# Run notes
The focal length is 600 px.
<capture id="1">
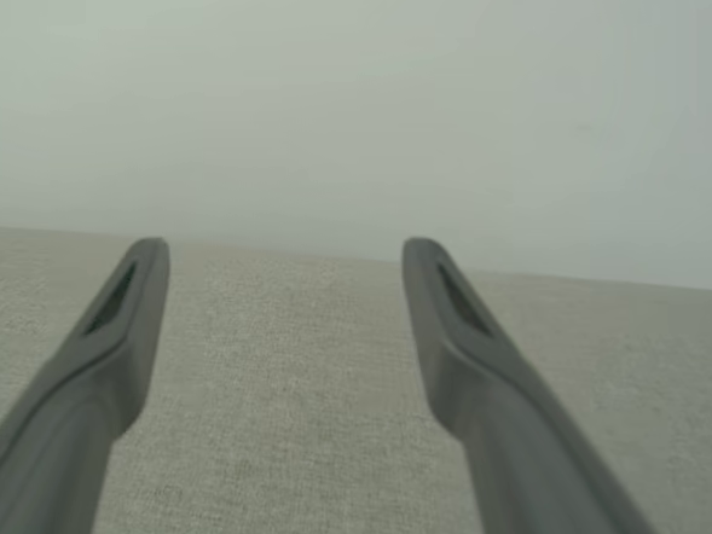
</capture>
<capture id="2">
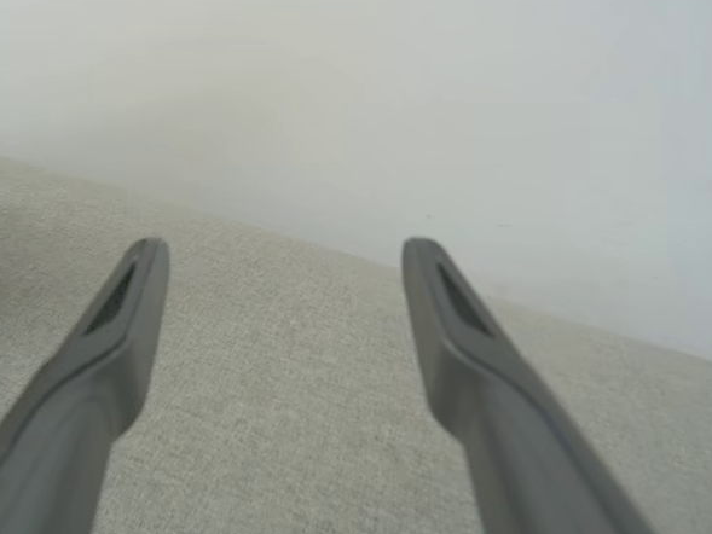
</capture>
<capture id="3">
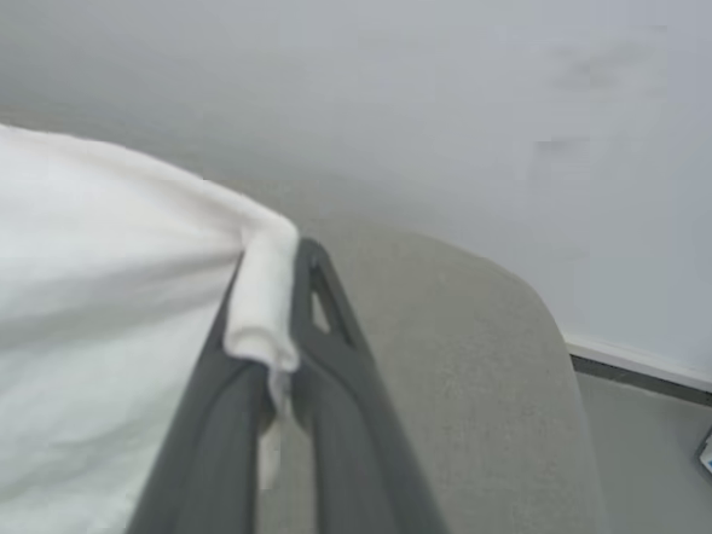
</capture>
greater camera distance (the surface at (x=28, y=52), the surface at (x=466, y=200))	The surface at (x=466, y=200).
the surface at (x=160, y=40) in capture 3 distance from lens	53 cm.
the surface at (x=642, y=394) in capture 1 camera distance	34 cm.
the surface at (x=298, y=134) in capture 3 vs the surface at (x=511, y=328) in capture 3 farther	The surface at (x=298, y=134) in capture 3.
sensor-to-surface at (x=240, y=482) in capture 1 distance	26 cm.
